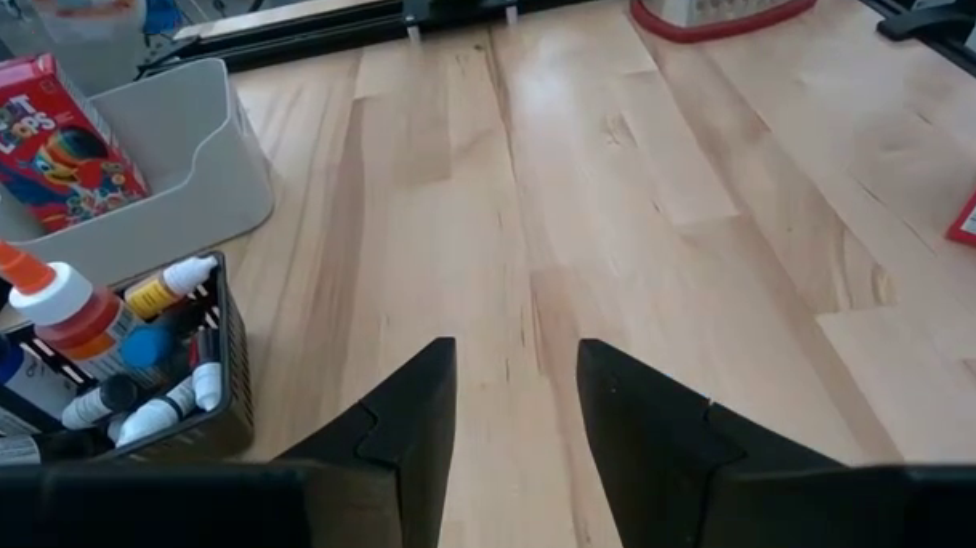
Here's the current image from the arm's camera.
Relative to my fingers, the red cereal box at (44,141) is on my left.
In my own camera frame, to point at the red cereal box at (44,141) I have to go up.
